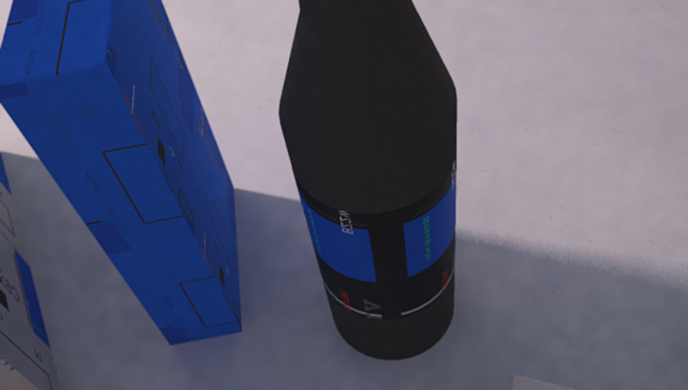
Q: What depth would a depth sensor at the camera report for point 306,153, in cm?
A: approximately 22.1 cm
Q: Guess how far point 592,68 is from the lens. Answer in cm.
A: approximately 42.4 cm
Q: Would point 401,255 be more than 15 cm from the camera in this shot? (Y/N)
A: Y
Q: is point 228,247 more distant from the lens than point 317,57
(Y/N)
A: Y
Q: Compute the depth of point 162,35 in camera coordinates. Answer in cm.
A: approximately 28.7 cm
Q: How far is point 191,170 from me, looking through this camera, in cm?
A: approximately 29.3 cm
